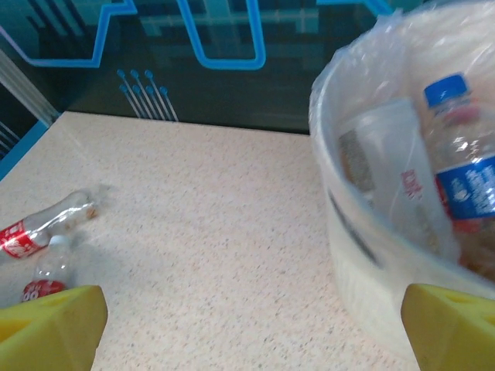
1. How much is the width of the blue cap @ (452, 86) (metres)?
0.016 metres
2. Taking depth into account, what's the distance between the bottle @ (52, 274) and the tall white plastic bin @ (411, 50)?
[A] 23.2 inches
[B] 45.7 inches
A
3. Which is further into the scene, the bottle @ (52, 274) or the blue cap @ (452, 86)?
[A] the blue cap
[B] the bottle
B
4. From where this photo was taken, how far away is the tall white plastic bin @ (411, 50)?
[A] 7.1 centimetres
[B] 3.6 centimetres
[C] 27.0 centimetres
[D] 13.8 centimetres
C
